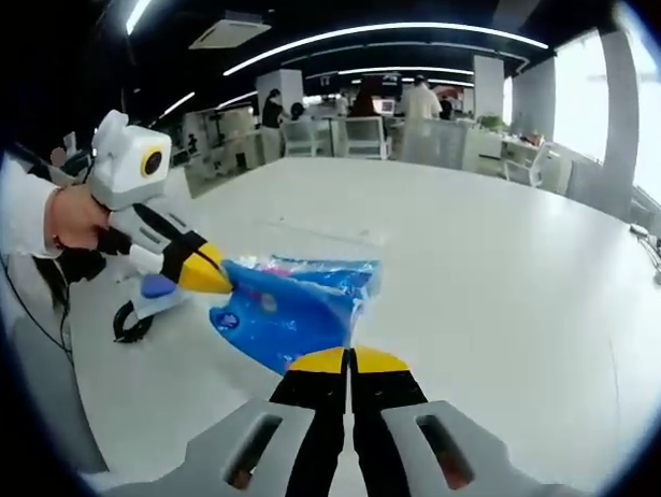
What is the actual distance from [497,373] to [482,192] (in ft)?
1.873

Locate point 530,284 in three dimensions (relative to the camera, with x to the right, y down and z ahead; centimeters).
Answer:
(31.5, 6.0, 25.4)

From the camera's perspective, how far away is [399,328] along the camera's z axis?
24.6 cm

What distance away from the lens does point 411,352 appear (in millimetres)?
218

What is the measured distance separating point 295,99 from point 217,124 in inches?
79.56

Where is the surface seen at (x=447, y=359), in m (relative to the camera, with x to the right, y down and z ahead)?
(0.123, 0.120, 0.199)

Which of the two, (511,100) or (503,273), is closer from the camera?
(503,273)

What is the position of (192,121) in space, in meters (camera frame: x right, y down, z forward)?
(-3.379, -3.036, 4.126)

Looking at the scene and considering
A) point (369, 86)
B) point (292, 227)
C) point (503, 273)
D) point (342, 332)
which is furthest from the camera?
point (369, 86)

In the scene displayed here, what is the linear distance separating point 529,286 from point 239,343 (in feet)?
1.289

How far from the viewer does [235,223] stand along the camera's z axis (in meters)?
0.525

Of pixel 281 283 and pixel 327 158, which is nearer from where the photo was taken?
pixel 281 283

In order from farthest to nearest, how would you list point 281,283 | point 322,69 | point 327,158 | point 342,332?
point 322,69 > point 327,158 > point 281,283 > point 342,332

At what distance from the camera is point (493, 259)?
31.7 cm

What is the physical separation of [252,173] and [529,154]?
10.421 feet

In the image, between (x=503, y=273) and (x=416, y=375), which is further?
(x=503, y=273)

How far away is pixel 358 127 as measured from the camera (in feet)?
7.232

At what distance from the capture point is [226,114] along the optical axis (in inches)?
179.80

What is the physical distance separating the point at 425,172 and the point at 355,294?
0.731 m

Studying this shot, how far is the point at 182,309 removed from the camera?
29.8 cm

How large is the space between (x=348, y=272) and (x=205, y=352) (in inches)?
8.51

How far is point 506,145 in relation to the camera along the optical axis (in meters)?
3.523

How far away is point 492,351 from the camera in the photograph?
7.51 inches
